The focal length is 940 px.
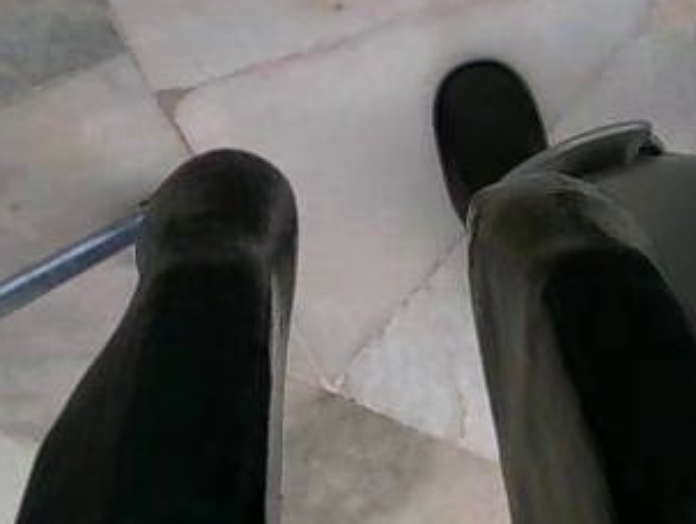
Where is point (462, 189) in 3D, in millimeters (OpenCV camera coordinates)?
(73, -46, 596)

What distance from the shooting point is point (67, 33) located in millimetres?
627

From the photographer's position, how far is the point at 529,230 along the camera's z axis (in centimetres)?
8.4

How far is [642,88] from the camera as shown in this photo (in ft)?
1.96

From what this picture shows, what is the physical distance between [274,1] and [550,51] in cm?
18.3

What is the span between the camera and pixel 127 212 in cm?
66.1

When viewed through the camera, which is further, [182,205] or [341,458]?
[341,458]

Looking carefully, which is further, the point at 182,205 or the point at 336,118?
the point at 336,118

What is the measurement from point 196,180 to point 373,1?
532 mm

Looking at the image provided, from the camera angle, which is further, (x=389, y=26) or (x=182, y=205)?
(x=389, y=26)

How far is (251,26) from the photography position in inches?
24.13

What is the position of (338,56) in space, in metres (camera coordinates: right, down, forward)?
(-0.006, -0.136, 0.612)

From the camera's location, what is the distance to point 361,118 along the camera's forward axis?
623 mm

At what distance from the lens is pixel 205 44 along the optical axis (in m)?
0.62

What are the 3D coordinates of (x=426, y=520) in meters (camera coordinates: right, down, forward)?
(0.057, 0.187, 0.706)

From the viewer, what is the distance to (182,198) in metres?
0.09

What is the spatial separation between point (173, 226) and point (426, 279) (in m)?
0.57

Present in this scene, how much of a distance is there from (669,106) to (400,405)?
27.5cm

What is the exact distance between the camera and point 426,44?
604 mm

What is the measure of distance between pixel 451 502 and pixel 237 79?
33.9 cm
